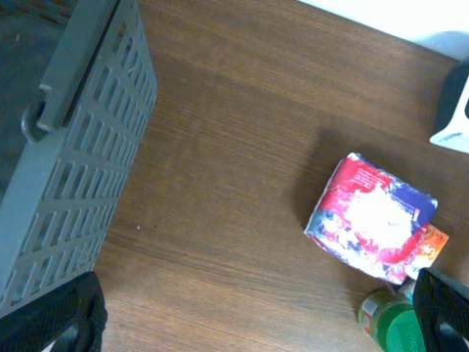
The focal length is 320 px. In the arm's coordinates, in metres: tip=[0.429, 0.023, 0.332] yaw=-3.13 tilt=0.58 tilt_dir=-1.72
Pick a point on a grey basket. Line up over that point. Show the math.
Grey basket: pixel (69, 214)
Spot straight below the gripper: (235, 229)
Gap right in the picture: about -0.131 m
Gap up in the picture: about 0.021 m
Picture right, in the arm's axes = (cos(yaw), sin(yaw)) = (cos(-3.13), sin(-3.13)) = (-1.000, -0.012)
Picture up, in the arm's axes = (-sin(yaw), cos(yaw)) = (0.012, -1.000)
Move = gap right * picture right + gap up * picture up = -0.131 * (-1.000, -0.012) + 0.021 * (0.012, -1.000) = (0.131, -0.019) m
New position = tip + move = (0.429, 0.023) + (0.131, -0.019) = (0.560, 0.004) m
Length of the move = sqrt(0.131^2 + (-0.019)^2) = 0.132 m
Lined up to begin with (within 0.02 m)? 0.132 >= 0.02, so no
